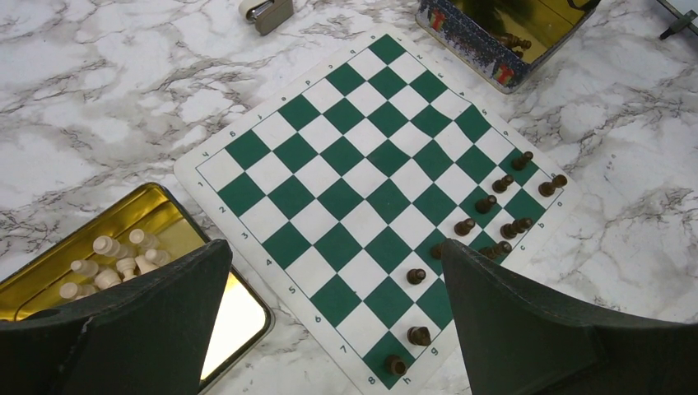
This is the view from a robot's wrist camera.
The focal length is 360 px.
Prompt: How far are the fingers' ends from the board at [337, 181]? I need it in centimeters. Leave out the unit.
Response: 24.4

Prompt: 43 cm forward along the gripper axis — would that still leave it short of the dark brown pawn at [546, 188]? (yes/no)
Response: No.

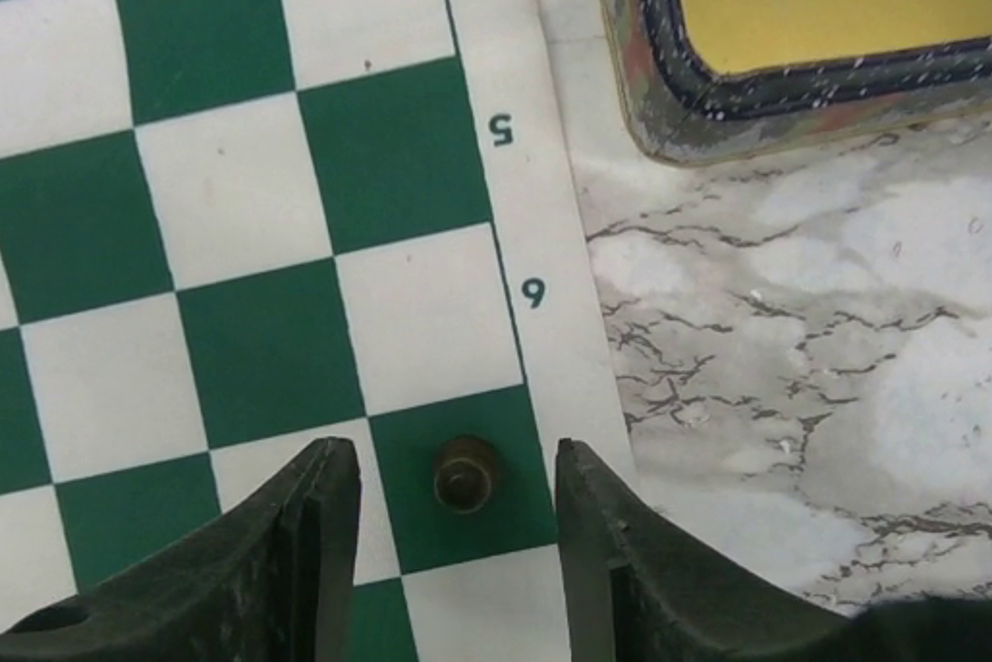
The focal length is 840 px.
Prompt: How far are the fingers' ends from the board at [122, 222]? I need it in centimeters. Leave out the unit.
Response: 9.9

